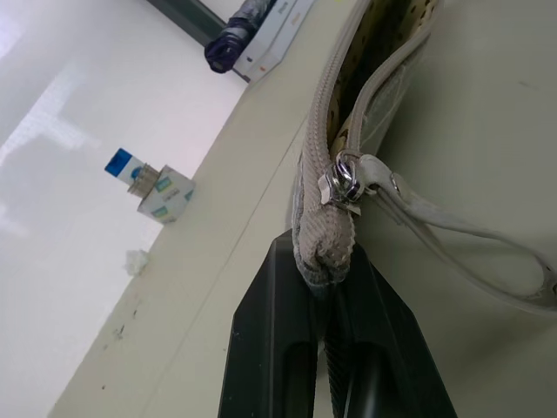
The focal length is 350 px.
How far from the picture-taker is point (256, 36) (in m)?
0.537

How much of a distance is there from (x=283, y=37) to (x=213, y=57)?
116mm

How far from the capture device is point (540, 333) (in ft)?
0.268

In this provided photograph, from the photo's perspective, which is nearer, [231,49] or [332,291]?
[332,291]

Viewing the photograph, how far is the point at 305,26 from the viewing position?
53.6cm

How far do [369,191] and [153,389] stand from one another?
11.24 inches

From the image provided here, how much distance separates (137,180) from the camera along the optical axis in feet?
1.771

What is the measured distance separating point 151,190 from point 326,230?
0.524 m

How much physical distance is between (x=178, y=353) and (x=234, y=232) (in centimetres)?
11.3

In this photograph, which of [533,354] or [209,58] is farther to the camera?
[209,58]

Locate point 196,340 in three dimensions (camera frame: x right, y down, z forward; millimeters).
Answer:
(-62, 99, 263)

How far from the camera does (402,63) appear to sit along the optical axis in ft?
0.353

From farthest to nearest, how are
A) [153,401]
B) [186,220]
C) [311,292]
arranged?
[186,220] → [153,401] → [311,292]

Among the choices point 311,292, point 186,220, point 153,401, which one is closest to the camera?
point 311,292

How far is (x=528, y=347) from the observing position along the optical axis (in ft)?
0.270

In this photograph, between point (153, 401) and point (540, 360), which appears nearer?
point (540, 360)

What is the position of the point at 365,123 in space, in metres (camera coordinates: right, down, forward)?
(0.025, -0.025, 0.097)

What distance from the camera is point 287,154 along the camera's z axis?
0.317 m

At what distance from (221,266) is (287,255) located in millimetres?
237

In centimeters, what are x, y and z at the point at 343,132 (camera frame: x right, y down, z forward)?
(1.7, -2.0, 8.9)

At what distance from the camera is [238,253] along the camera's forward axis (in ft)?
0.934

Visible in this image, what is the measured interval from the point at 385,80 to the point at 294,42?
1.649ft

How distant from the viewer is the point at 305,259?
2.56 inches
